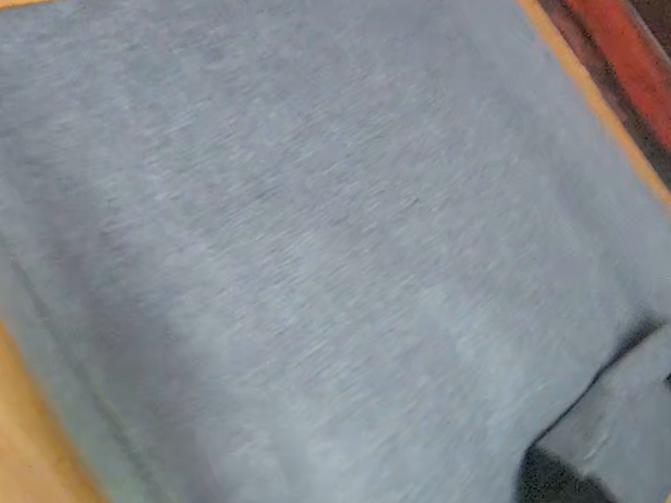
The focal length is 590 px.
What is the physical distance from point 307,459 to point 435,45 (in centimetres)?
22.5

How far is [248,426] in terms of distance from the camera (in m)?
0.179

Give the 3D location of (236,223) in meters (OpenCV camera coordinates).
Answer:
(-0.034, -0.009, 0.202)

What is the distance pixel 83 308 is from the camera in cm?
16.0

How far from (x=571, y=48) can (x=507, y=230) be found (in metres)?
0.363

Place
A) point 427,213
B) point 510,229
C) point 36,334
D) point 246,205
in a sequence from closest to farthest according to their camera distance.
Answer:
point 36,334
point 246,205
point 427,213
point 510,229

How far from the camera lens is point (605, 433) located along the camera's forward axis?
279mm

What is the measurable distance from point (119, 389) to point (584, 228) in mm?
273

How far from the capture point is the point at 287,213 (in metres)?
0.220

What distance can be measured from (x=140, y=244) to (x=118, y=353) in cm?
3.4

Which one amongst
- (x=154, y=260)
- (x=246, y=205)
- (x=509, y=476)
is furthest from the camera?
(x=509, y=476)

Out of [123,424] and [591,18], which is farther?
[591,18]

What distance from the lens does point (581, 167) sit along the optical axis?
393mm

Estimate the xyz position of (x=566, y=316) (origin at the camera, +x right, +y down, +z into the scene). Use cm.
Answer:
(9.7, 2.9, 31.3)

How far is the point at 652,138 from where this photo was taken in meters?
0.622

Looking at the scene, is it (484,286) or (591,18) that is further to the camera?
(591,18)

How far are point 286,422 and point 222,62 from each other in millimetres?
128

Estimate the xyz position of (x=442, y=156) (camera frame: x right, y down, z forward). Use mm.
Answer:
(42, -39, 299)

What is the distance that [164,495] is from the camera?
0.157 metres

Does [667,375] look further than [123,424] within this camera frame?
Yes

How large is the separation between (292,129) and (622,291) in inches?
8.22

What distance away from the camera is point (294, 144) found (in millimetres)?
236

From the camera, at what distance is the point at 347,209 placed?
0.790 ft
